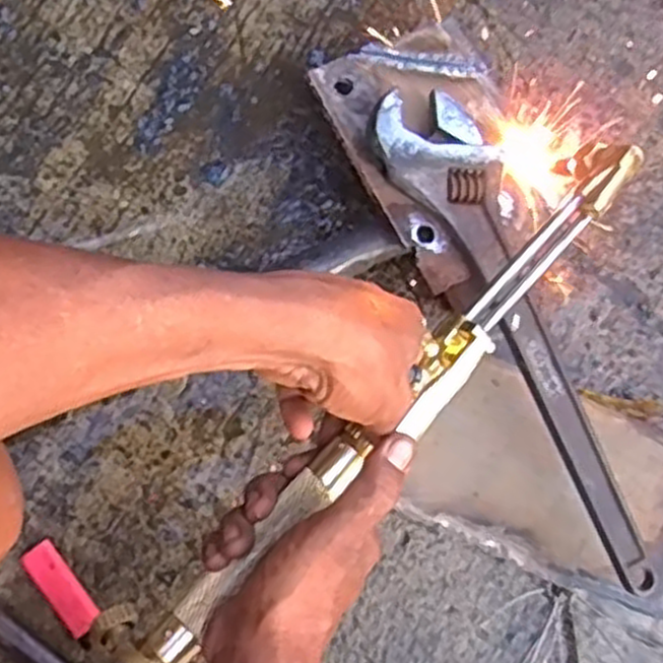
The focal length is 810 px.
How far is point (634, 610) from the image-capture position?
23.22 inches

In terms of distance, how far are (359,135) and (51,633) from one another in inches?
15.80

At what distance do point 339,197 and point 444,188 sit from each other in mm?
107

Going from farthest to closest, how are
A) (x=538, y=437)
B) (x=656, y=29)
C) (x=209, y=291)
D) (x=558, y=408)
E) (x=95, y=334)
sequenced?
(x=656, y=29) > (x=538, y=437) > (x=558, y=408) > (x=209, y=291) > (x=95, y=334)

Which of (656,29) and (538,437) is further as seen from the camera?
(656,29)

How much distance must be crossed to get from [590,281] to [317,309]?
36.6cm

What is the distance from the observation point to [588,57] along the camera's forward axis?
0.667 metres

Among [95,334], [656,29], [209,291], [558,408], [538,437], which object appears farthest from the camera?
[656,29]

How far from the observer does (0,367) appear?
0.256 metres

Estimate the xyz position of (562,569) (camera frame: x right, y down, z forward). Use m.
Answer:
(0.166, 0.170, 0.588)

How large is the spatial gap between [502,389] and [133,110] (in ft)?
1.178

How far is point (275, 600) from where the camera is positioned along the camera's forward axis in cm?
39.2

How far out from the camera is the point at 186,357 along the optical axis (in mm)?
315

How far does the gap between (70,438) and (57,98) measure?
262mm

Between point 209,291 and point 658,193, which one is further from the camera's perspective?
point 658,193

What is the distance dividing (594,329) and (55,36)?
1.592 ft

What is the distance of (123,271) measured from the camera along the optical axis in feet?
0.956

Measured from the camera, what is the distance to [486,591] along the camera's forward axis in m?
0.593

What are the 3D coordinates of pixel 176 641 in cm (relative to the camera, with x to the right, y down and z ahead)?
(-8.1, 16.1, 43.5)

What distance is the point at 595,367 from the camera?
0.627 meters

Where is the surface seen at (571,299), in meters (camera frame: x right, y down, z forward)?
(0.189, -0.026, 0.634)

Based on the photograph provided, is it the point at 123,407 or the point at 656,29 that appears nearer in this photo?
the point at 123,407

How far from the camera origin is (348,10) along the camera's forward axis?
0.663 metres
